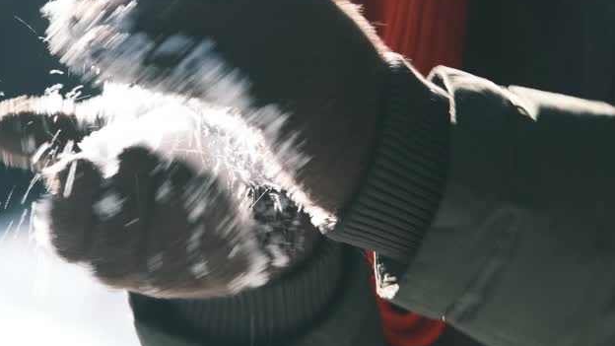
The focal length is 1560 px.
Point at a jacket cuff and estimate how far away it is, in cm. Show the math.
Location: (254, 307)
Endpoints: (143, 321), (340, 286)
Apparent size = √((340 - 143)² + (321 - 286)²) = 200 px
Real size ≈ 10.3 cm
Distance = focal length × real size / apparent size = 1560 × 10.3 / 200 = 80.3 cm
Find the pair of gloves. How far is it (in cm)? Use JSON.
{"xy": [200, 114], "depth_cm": 62.7}
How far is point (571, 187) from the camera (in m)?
0.614
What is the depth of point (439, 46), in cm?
87.2
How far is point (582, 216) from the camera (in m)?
0.613
